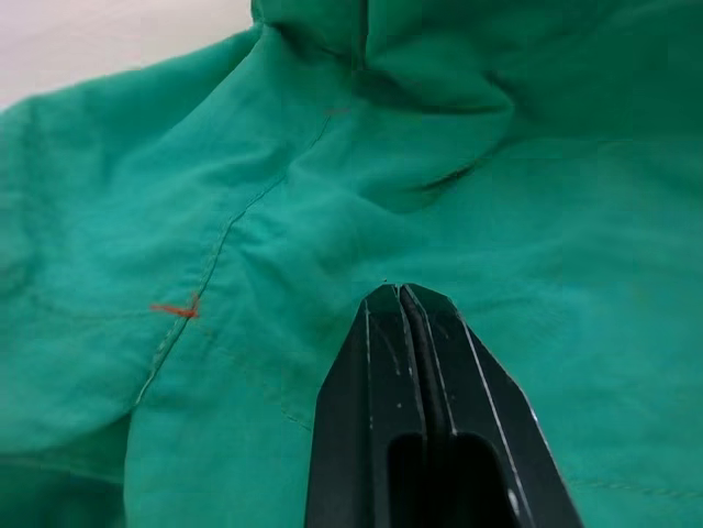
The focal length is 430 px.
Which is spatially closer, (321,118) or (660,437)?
(660,437)

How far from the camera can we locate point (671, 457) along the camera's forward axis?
0.266 feet

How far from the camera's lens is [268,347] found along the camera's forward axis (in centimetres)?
8.7

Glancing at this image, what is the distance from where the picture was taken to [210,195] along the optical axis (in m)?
0.104

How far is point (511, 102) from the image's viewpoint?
0.397 ft

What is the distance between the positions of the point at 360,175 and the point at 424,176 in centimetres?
1.7

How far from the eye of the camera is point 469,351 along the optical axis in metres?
0.070

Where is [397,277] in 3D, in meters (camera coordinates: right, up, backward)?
(0.011, -0.003, -0.101)

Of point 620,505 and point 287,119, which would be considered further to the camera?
point 287,119

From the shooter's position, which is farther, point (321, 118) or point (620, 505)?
point (321, 118)

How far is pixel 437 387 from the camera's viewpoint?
0.063 meters

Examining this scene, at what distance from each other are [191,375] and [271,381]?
15 mm

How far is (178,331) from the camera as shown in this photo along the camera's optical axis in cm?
8.3

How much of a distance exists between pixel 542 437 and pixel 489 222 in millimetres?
64

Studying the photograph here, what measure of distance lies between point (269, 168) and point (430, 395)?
2.93 inches

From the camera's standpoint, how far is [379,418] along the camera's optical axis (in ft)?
0.186

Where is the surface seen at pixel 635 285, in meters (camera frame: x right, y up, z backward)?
(0.067, -0.005, -0.101)

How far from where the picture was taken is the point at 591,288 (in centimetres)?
10.1

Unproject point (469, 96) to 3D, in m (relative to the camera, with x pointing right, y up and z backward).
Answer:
(0.034, 0.047, -0.121)

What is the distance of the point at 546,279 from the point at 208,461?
82mm
